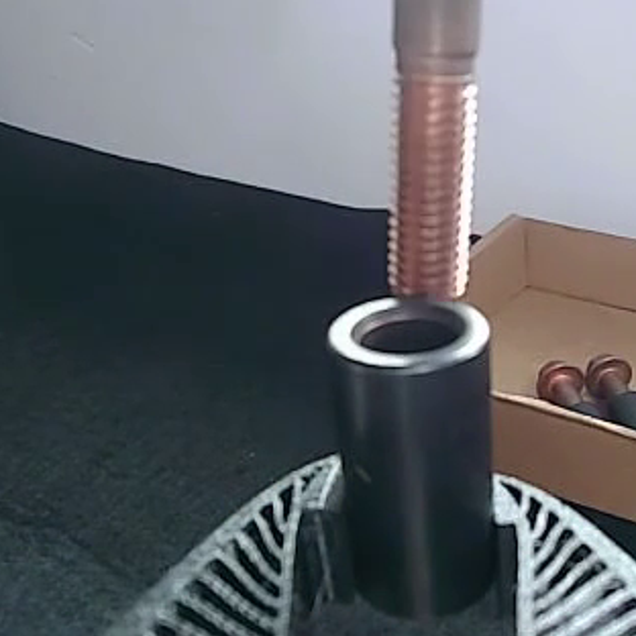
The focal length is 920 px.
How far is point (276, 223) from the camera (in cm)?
59.3
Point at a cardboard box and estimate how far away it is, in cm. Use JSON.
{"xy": [567, 294], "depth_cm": 49.7}
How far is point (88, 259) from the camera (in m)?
0.544
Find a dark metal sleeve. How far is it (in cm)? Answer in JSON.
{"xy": [408, 359], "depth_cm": 10.7}
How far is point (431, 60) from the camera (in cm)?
10.1
